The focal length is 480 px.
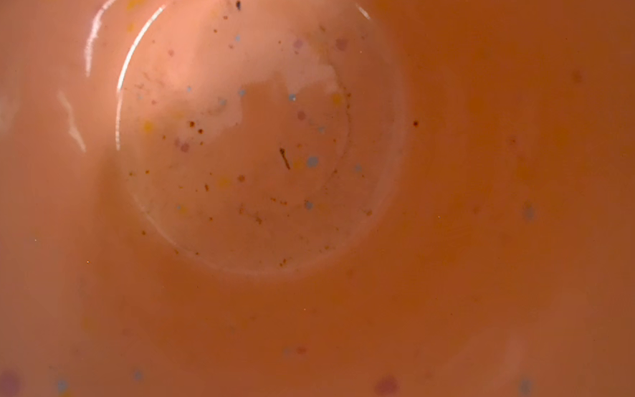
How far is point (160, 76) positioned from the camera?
11.3 centimetres

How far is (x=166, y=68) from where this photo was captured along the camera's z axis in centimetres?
11.3

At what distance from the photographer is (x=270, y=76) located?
11.6cm

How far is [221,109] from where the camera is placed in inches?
4.57

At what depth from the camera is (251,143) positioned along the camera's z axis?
11.8 centimetres
